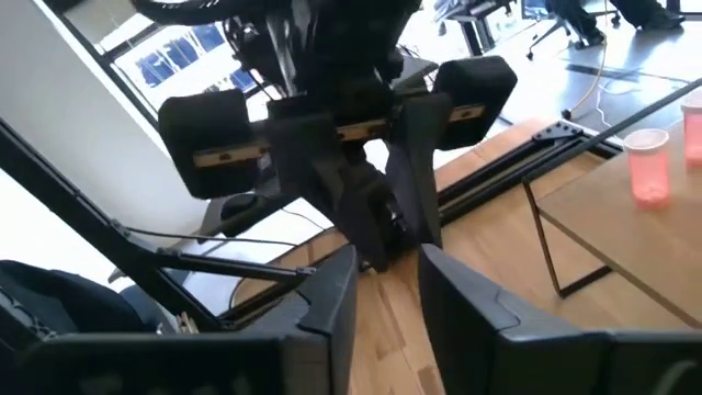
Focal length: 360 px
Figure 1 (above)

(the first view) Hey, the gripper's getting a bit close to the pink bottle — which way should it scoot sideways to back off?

left

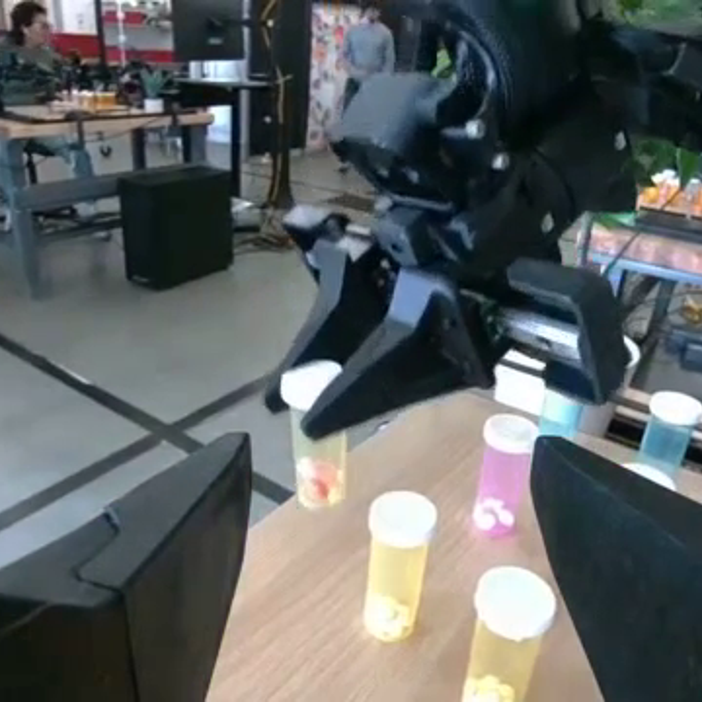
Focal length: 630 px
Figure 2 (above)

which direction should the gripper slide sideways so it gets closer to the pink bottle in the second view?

right

